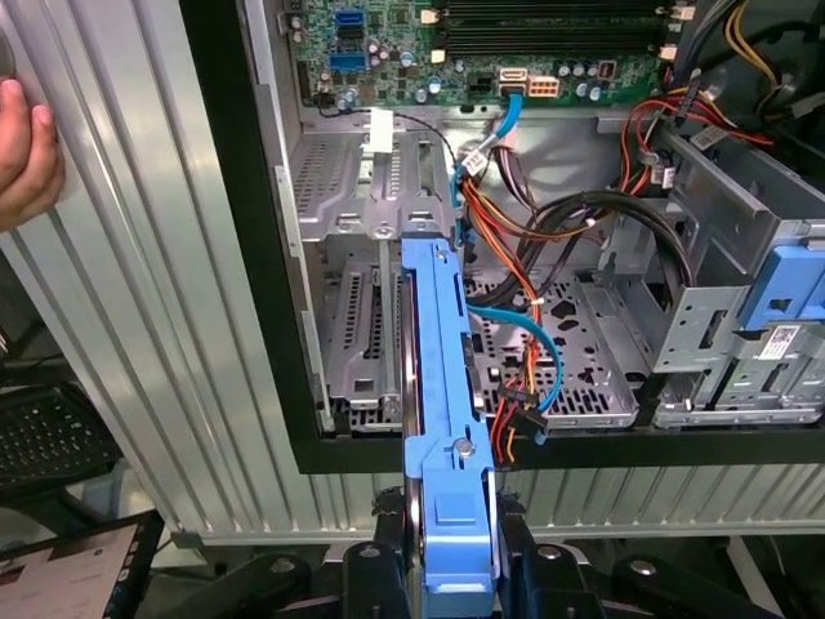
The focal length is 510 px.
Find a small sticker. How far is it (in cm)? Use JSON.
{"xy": [783, 335], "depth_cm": 27.9}
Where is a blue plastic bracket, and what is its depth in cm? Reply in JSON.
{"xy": [456, 482], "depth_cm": 13.7}
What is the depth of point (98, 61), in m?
0.340
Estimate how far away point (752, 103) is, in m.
0.351
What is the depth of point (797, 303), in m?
0.255
